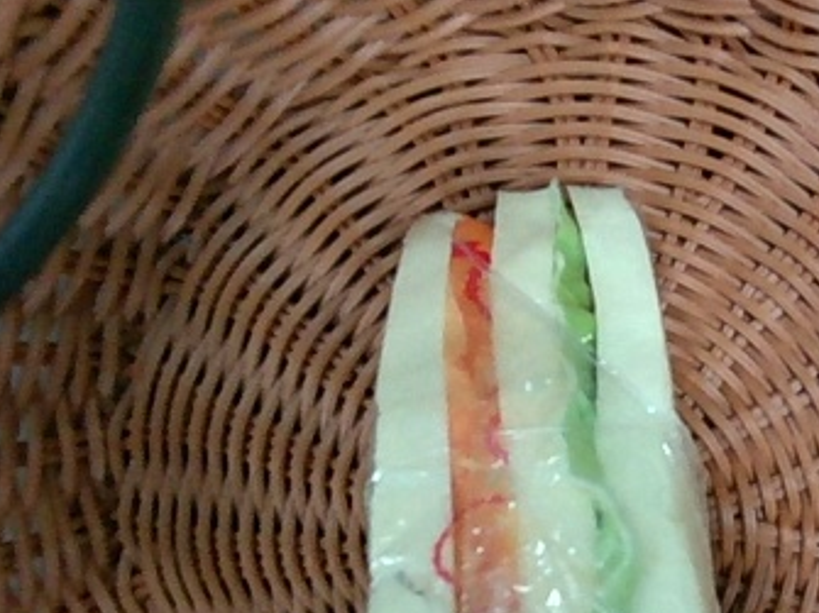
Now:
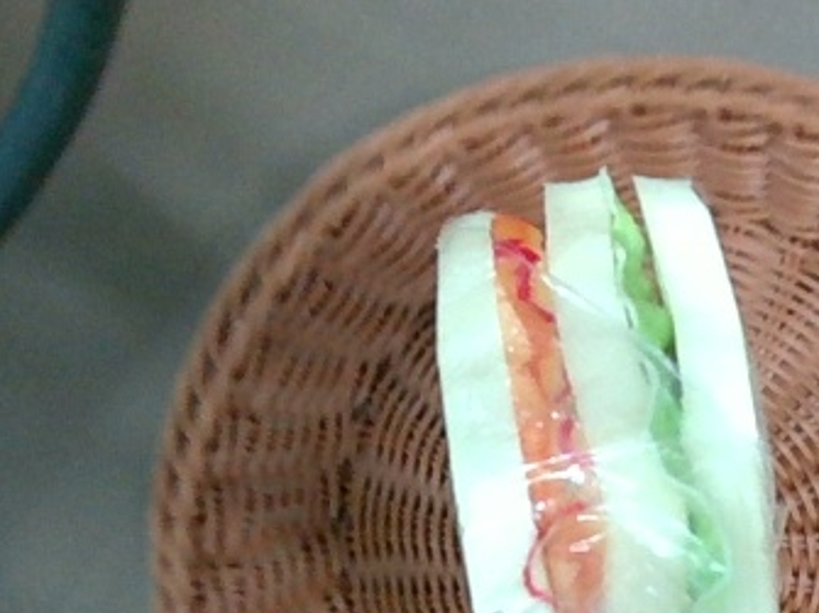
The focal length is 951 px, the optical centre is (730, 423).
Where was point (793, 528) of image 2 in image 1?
[787, 521]
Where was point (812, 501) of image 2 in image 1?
out of view
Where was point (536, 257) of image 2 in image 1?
moved
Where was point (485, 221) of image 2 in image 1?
moved
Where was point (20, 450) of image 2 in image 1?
out of view
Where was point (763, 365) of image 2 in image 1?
[785, 280]
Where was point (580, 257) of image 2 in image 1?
moved
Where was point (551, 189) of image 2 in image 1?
moved
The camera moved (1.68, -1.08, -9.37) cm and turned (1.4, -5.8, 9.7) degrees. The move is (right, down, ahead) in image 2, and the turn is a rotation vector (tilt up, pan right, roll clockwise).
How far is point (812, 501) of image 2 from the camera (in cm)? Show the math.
Match in image 1: out of view, so can't triangulate
Depth by eye ≈ 30.3 cm
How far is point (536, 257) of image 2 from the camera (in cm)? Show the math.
Match in image 1: it moved, so can't triangulate
Depth by eye ≈ 13.8 cm
